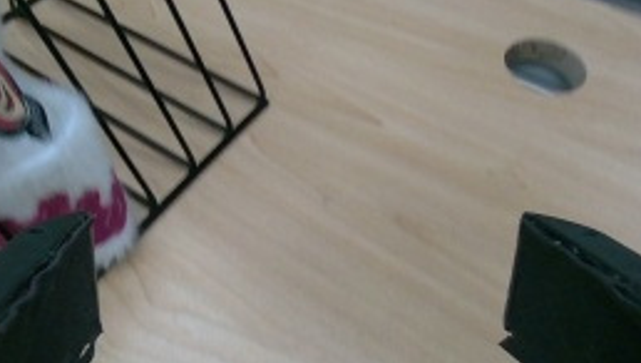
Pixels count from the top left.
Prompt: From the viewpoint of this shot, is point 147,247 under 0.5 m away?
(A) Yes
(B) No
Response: (A)

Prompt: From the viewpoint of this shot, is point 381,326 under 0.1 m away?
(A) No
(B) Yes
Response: (A)

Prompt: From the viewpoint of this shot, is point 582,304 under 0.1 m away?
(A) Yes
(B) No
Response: (A)

